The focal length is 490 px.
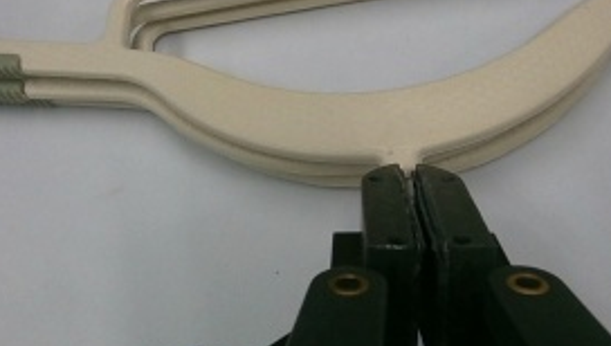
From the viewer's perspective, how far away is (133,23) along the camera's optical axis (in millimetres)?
148

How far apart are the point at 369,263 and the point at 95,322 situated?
3.23 inches

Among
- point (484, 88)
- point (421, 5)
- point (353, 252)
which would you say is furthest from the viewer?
point (421, 5)

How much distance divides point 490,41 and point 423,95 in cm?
5.1

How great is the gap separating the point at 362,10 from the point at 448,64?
3.4 cm

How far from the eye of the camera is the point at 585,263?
10.3cm

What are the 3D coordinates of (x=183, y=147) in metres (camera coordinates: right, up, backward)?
(-0.034, 0.007, -0.142)

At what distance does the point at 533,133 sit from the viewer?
116mm

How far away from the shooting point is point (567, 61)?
0.099m

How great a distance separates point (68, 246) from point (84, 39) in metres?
0.073

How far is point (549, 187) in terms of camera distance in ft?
0.370

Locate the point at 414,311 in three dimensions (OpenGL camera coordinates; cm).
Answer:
(1.6, -2.0, -7.1)

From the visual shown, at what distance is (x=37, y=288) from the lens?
131mm

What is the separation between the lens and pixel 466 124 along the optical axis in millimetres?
97

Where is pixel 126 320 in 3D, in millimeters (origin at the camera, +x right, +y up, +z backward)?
(-42, -35, -122)

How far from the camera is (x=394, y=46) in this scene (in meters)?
0.142

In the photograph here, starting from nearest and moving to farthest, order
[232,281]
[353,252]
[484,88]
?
1. [353,252]
2. [484,88]
3. [232,281]

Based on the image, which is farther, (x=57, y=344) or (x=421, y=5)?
(x=421, y=5)

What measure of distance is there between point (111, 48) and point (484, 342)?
11.2cm

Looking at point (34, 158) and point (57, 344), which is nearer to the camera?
point (57, 344)

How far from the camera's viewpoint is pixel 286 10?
0.509ft
